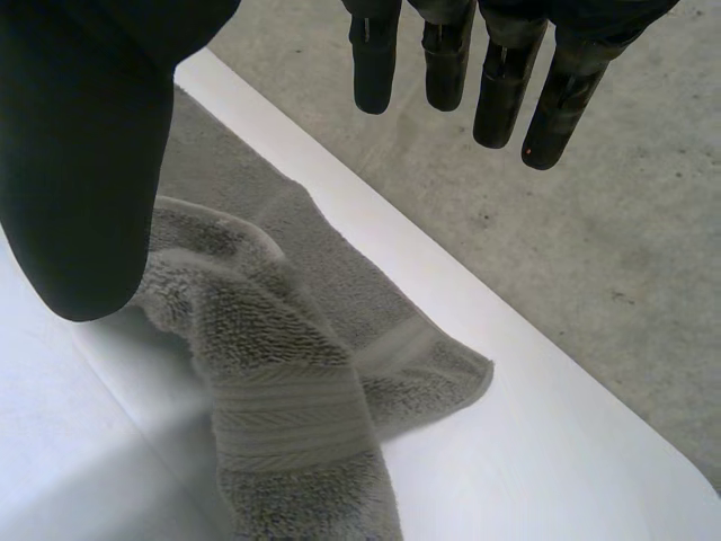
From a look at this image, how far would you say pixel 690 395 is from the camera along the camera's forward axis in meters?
0.566

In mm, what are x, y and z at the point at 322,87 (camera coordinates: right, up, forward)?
(-56, 299, 738)

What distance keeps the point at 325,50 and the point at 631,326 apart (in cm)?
61.8

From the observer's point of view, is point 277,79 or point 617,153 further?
point 277,79

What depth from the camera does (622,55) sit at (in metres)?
0.538

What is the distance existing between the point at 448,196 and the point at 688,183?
29.6cm

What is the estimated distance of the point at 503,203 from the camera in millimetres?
635

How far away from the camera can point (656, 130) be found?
1.755ft

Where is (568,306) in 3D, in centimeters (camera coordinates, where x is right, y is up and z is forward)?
(29.5, -5.4, 61.6)

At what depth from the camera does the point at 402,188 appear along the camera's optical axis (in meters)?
0.702

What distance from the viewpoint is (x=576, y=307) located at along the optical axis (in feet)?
2.006

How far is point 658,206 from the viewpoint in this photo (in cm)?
54.7

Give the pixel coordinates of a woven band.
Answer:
[287, 411]

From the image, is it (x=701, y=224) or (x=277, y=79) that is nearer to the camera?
(x=701, y=224)

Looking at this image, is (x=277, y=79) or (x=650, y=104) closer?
(x=650, y=104)

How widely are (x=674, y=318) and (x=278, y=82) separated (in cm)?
70.1

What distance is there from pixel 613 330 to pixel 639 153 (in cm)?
23.2

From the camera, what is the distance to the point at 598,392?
0.576 m

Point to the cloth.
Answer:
(227, 306)
